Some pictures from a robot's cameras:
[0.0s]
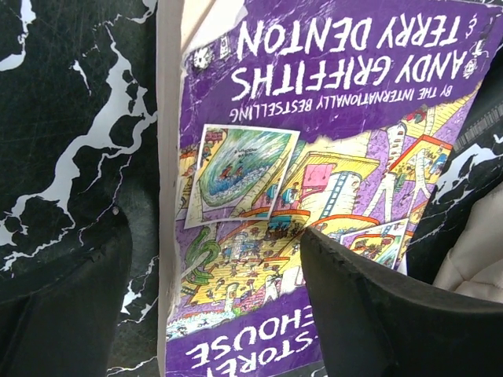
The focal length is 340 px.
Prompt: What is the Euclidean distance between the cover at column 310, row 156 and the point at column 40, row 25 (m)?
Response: Best guess: 0.101 m.

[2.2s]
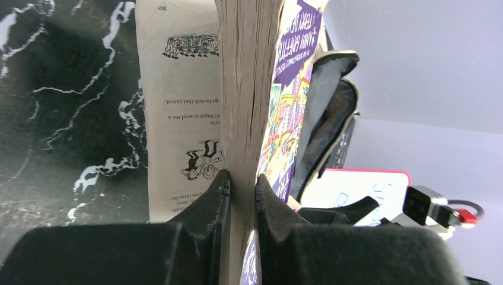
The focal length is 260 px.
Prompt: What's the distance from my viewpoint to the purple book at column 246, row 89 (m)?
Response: The depth is 0.111 m.

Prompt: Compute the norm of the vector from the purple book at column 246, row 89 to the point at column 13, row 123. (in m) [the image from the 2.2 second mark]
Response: About 0.186 m, straight-line.

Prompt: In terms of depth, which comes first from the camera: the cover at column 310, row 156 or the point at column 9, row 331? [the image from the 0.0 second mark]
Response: Going with the point at column 9, row 331.

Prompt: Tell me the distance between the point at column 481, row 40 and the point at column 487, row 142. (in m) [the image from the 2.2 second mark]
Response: Close to 0.441 m.

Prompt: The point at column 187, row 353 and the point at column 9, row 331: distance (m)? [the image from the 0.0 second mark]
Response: Just about 0.117 m.

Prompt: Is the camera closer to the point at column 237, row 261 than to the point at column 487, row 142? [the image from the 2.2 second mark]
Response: yes

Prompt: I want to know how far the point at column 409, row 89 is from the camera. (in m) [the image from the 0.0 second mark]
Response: It's roughly 0.134 m from the lens.

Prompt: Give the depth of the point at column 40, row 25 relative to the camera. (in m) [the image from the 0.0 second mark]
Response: Looks like 0.098 m.

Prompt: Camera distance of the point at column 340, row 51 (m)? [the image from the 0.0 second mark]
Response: Roughly 0.114 m from the viewpoint.

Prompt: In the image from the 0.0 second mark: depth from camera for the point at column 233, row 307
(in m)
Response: The point at column 233, row 307 sits about 0.159 m away.

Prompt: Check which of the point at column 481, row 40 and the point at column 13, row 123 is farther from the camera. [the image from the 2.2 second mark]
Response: Probably the point at column 481, row 40.

